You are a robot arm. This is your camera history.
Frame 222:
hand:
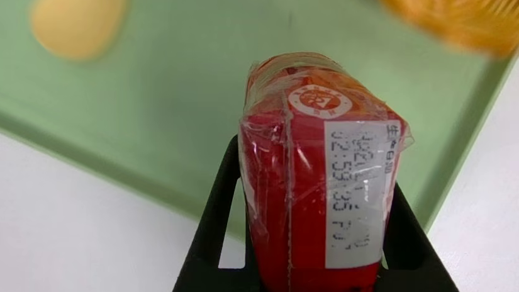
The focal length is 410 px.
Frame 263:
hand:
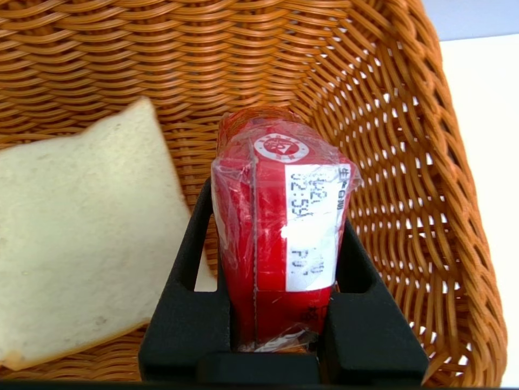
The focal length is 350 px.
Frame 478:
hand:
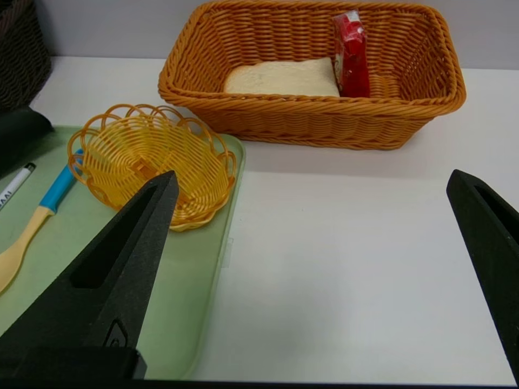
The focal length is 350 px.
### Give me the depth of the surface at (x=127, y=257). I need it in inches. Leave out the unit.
3.4

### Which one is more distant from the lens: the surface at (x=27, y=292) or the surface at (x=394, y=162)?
surface at (x=394, y=162)

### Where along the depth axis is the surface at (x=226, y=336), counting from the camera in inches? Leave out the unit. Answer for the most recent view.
11.0

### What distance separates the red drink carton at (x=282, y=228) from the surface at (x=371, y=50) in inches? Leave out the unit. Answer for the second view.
5.0

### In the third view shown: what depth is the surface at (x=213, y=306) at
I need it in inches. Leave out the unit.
11.7

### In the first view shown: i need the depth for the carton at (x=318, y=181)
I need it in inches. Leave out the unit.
3.0

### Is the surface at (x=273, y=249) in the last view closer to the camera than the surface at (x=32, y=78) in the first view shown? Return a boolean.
False

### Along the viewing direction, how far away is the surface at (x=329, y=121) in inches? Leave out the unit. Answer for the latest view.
13.6

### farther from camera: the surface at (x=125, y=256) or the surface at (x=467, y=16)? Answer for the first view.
surface at (x=125, y=256)

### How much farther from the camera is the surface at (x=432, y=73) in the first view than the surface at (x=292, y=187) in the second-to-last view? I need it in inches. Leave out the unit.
5.4

